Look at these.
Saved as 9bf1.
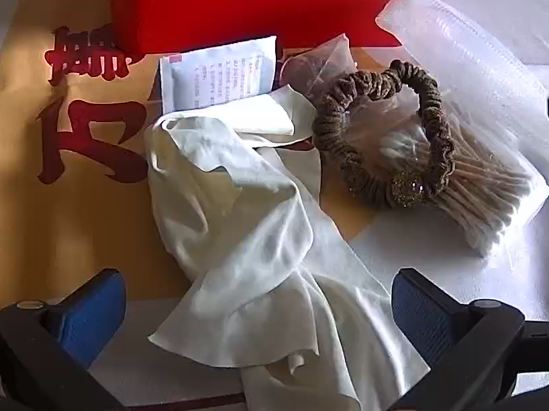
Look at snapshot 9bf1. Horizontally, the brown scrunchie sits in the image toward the right.
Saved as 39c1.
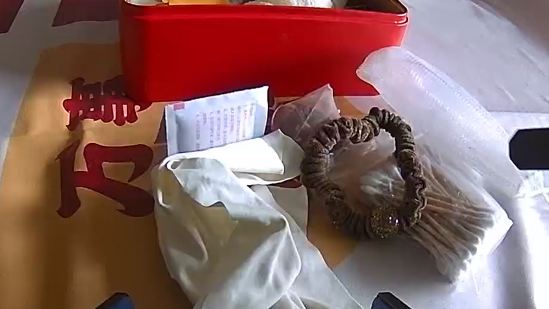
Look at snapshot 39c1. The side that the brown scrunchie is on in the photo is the right.
